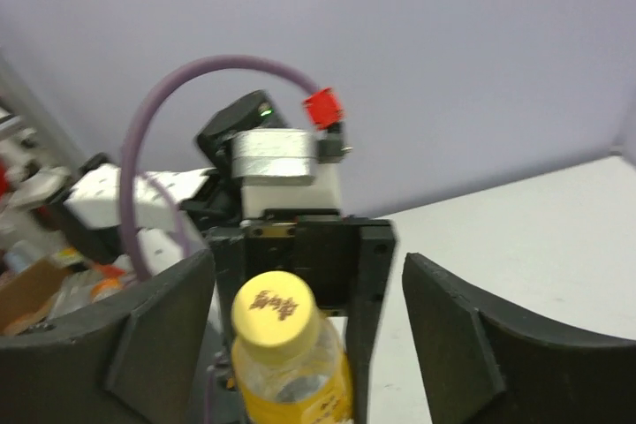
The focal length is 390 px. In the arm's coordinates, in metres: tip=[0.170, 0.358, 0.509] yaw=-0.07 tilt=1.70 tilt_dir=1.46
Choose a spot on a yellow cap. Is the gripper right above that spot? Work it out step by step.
Yellow cap: at (275, 311)
Spot straight below the gripper: (363, 391)
Gap right in the image ≈ -0.013 m
Gap up in the image ≈ -0.021 m (as if seen from straight overhead; perspective puts the point's pixel above the landing spot)
Image right, in the arm's axes = (cos(yaw), sin(yaw)) = (cos(-0.07), sin(-0.07)) = (0.998, -0.070)
Image up, in the arm's axes = (-sin(yaw), cos(yaw)) = (0.070, 0.998)
Move = gap right × image right + gap up × image up = -0.013 × (0.998, -0.070) + (-0.021) × (0.070, 0.998) = (-0.014, -0.020) m
New position = tip + move = (0.170, 0.358) + (-0.014, -0.020) = (0.156, 0.338) m
Length of the move = √((-0.014)² + (-0.020)²) = 0.024 m
Lined up (within 0.02 m)? 0.024 ≥ 0.02, so no
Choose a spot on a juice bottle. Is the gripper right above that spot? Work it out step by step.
Juice bottle: at (291, 366)
Spot straight below the gripper: (363, 391)
Gap right in the image ≈ -0.014 m
Gap up in the image ≈ -0.029 m (as if seen from straight overhead; perspective puts the point's pixel above the landing spot)
Image right, in the arm's axes = (cos(yaw), sin(yaw)) = (cos(-0.07), sin(-0.07)) = (0.998, -0.070)
Image up, in the arm's axes = (-sin(yaw), cos(yaw)) = (0.070, 0.998)
Move = gap right × image right + gap up × image up = -0.014 × (0.998, -0.070) + (-0.029) × (0.070, 0.998) = (-0.016, -0.028) m
New position = tip + move = (0.170, 0.358) + (-0.016, -0.028) = (0.154, 0.330) m
Length of the move = √((-0.016)² + (-0.028)²) = 0.032 m
Lined up (within 0.02 m)? 0.032 ≥ 0.02, so no
